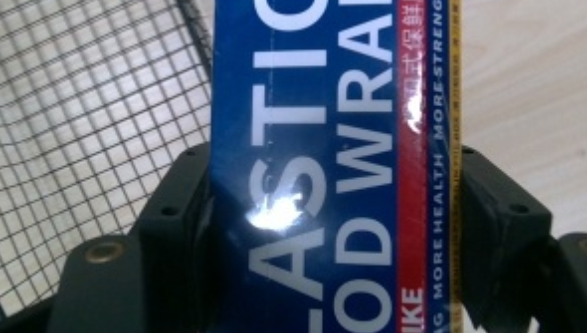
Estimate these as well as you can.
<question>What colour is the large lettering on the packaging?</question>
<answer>White</answer>
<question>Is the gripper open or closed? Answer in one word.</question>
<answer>Open</answer>
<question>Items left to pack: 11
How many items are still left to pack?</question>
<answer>11 items</answer>
<question>How far away from the viewer does the surface at (542, 166) sit? (in m) Answer in a sentence.</question>
<answer>Its depth is about 0.284 meters.</answer>
<question>Please compare the surface at (90, 166) and the plastic food wrap box near (331, 154) and say which is nearer to the camera. Answer in a sentence.</question>
<answer>The plastic food wrap box near (331, 154) is in front.</answer>
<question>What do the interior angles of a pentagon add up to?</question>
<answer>The interior angles of a pentagon add up to 540 degrees.</answer>
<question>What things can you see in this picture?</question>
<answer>I can see a box of plastic food wrap, a black wire mesh item, a pale wood-look surface and the dark gripper fingers.</answer>
